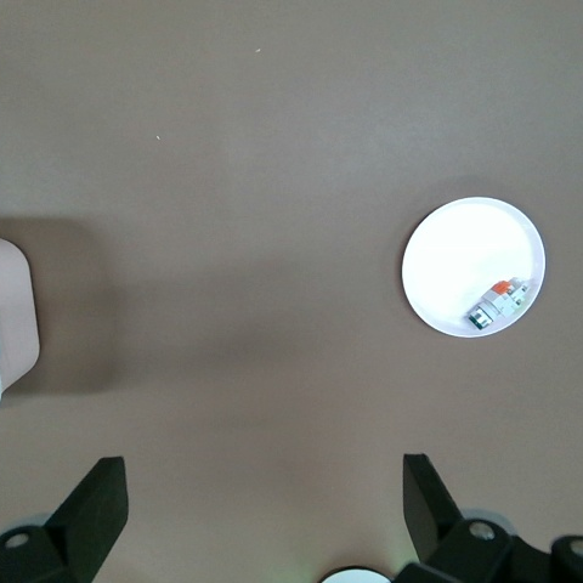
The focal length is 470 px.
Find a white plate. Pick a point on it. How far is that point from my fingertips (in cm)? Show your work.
Where the fingertips would meet: at (264, 464), depth ≈ 16.4 cm
White plate: at (471, 243), depth ≈ 61.8 cm
Ahead = object depth − fingertip depth = 61.8 − 16.4 = 45.4 cm
Right of the fingertips ≈ 24.3 cm
Down from the fingertips ≈ -12.5 cm
Distance = √(ahead² + right² + down²) = √(45.4² + 24.3² + (-12.5)²) = 53.0 cm
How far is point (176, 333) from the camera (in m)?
0.66
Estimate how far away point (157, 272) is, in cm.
64.3
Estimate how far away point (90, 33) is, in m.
0.58
